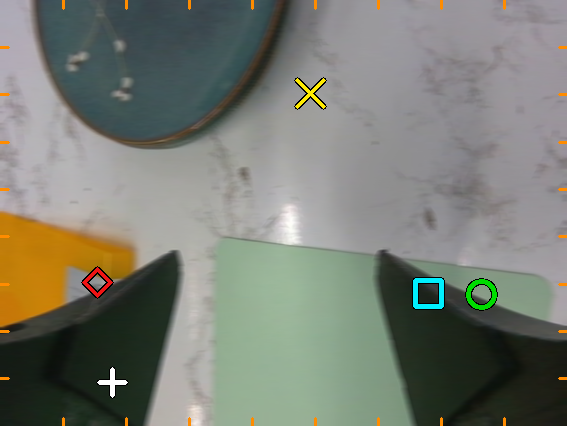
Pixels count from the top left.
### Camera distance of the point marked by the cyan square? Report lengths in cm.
9.8 centimeters

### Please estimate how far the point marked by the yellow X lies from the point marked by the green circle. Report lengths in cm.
16.3 centimeters

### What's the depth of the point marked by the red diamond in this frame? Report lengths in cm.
29.5 centimeters

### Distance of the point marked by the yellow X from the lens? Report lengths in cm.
23.0 centimeters

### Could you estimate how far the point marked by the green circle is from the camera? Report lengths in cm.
20.2 centimeters

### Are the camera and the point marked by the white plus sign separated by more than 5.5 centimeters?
yes

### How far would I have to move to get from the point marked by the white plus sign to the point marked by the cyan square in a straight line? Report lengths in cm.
9.0 centimeters

